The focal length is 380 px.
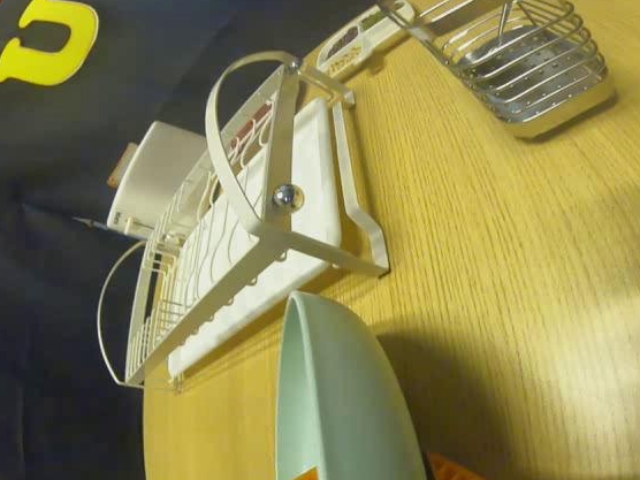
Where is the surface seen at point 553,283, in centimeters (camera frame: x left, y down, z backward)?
(-9.3, 1.7, -13.0)

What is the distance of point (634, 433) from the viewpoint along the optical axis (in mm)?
75

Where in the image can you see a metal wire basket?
(524, 53)

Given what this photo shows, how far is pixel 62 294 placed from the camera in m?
0.839

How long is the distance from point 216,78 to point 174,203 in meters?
0.392

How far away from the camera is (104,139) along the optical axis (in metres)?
0.800

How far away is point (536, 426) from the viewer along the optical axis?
0.349ft

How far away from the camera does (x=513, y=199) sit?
0.164 m

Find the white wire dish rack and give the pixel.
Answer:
(248, 228)

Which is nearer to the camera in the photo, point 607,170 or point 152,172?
point 607,170

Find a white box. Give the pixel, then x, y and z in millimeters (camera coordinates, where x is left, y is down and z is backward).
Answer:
(157, 175), at (256, -125, -549)

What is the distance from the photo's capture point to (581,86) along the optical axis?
0.139 meters

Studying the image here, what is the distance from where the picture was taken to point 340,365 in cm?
9.8

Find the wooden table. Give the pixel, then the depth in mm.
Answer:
(618,319), 101 mm

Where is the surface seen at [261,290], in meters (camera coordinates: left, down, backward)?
(0.046, 0.044, -0.293)

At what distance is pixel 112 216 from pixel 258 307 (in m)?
0.396

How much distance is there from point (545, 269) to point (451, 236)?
58 millimetres

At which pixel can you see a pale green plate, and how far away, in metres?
(347, 435), 0.077 metres

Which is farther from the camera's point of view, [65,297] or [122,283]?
[122,283]

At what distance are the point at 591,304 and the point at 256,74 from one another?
78.3cm

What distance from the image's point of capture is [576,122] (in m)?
0.151

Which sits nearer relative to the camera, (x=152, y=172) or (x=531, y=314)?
(x=531, y=314)
